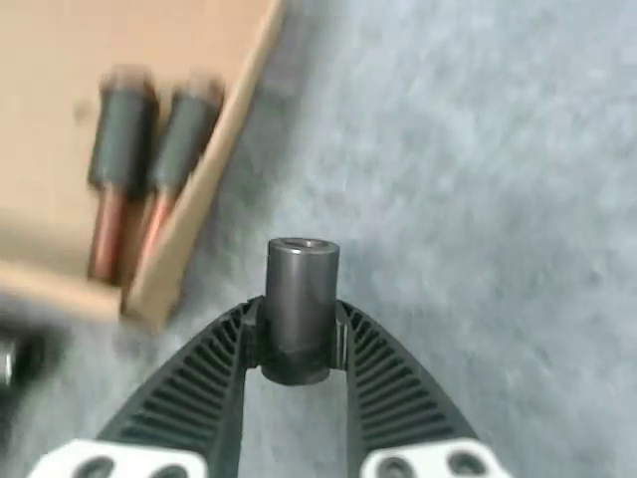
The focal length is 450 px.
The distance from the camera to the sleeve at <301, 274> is 10.7 centimetres.
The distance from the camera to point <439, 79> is 19.3 centimetres.
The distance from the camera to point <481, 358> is 15.3 centimetres.
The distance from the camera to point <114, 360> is 14.1 centimetres.
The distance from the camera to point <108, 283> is 14.3 centimetres.
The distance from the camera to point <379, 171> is 17.5 centimetres.
